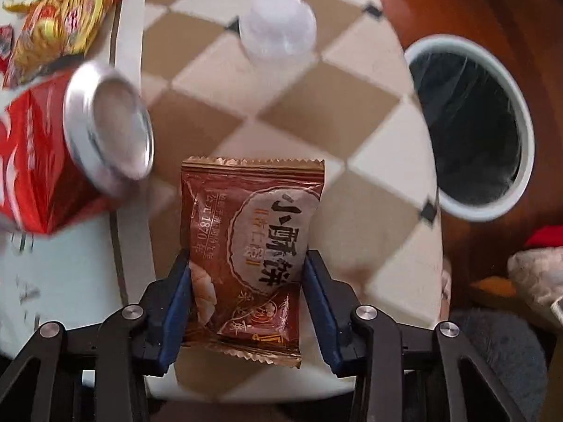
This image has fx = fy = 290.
The crinkly brown foil snack packet width? Give it in cm. Reply in plain English.
=> 4.4 cm or so.
Depth of the crinkly brown foil snack packet from the viewer? Give it in cm. Reply in plain English.
=> 10.5 cm from the camera.
Estimate the distance between the camera and the dented red can. Give it in cm. Reply in plain English.
=> 9.8 cm.
